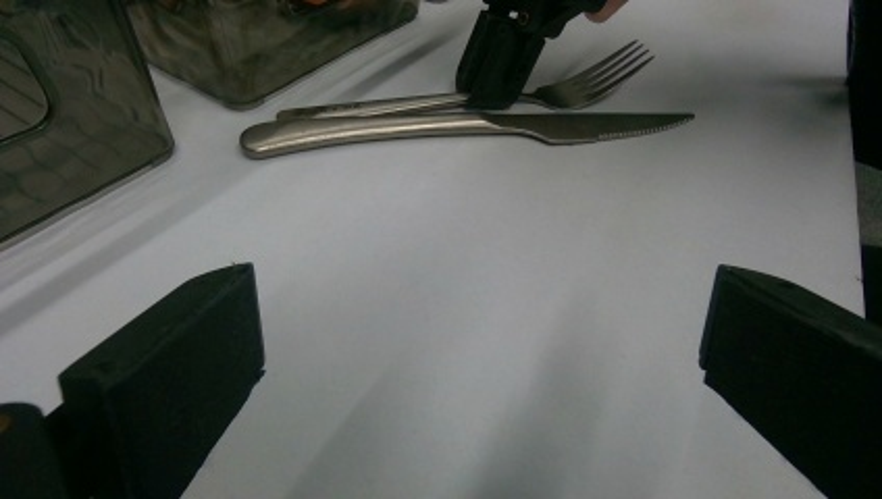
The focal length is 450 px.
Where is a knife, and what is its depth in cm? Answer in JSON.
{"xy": [271, 140], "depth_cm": 19.0}
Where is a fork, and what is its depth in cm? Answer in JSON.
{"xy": [579, 90], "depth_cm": 25.1}
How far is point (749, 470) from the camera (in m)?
0.129
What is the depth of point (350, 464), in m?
0.118
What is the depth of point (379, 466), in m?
0.119
